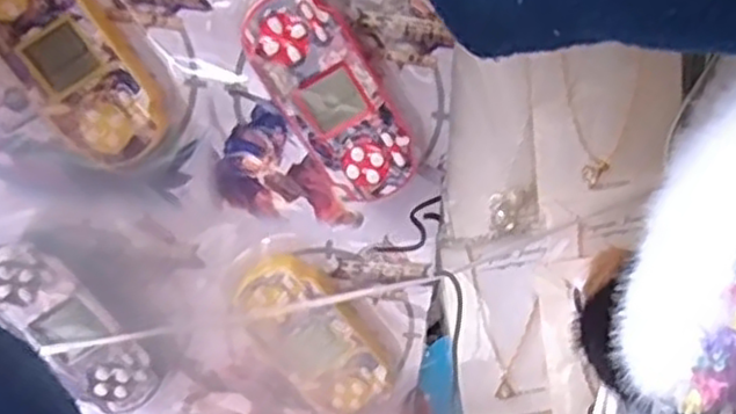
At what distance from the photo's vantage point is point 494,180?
356mm

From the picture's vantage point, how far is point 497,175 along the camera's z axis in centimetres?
35.5

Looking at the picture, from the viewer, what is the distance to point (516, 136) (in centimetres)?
34.8

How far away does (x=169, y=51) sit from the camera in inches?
13.40

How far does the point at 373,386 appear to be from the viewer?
36.6 cm

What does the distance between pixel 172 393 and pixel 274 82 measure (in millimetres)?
163

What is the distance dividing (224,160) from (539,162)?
0.454ft

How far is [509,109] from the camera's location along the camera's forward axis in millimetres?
342

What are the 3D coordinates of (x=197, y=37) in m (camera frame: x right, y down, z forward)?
(-0.066, -0.067, 0.338)

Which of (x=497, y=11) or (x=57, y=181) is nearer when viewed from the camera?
(x=497, y=11)

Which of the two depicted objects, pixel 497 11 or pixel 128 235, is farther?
pixel 128 235

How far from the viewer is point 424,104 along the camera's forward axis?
1.121ft

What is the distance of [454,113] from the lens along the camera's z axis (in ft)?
1.125

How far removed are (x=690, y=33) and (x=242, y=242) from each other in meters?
0.218

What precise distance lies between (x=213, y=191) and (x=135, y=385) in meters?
0.093

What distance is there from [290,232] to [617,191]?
152 mm

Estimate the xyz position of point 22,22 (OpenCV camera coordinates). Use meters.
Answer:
(-0.123, -0.066, 0.318)

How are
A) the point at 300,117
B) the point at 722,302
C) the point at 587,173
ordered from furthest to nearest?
1. the point at 587,173
2. the point at 300,117
3. the point at 722,302

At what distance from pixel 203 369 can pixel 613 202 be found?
0.693 ft

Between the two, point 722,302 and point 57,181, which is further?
point 57,181

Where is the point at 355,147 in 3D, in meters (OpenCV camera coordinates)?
(-0.004, -0.023, 0.326)

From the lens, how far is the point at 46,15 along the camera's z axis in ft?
1.043

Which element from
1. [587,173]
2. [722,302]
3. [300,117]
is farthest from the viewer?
[587,173]
